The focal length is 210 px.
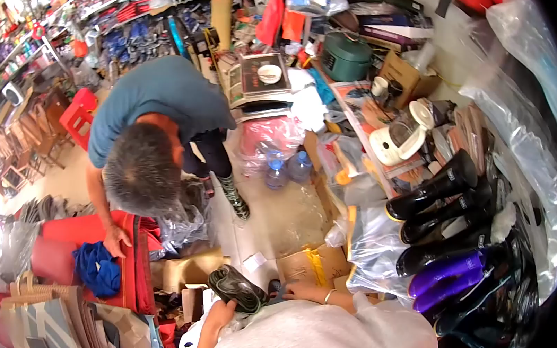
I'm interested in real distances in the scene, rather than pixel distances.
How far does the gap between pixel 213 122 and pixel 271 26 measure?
28.09 inches

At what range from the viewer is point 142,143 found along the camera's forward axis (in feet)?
1.130

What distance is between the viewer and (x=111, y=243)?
52.3 cm

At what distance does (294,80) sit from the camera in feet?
3.497

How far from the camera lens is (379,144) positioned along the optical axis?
2.664 feet

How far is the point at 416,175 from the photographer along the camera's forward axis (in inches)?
31.39

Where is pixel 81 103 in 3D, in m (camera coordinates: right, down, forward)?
(-2.094, -0.771, 1.454)

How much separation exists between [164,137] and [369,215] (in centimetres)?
85.1

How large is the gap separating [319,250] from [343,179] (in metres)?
0.372

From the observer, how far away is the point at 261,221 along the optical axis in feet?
4.706

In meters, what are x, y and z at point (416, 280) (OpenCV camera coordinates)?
(0.490, 0.363, 0.555)

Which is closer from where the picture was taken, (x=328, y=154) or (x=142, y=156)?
(x=142, y=156)

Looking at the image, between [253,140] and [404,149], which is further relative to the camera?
[253,140]

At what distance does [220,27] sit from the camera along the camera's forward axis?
195.8cm

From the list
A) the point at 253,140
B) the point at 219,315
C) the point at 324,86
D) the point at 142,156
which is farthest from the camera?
the point at 253,140

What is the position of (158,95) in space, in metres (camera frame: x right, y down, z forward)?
(-0.292, -0.195, 0.439)

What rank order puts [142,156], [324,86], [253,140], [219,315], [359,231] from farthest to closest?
1. [253,140]
2. [324,86]
3. [359,231]
4. [219,315]
5. [142,156]

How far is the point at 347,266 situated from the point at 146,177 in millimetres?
997

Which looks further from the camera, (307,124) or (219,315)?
(307,124)

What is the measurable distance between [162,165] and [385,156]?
0.803 meters

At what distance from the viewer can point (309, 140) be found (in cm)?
125.7

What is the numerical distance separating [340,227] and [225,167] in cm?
67.0

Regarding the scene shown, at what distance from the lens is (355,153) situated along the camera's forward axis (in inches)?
39.70
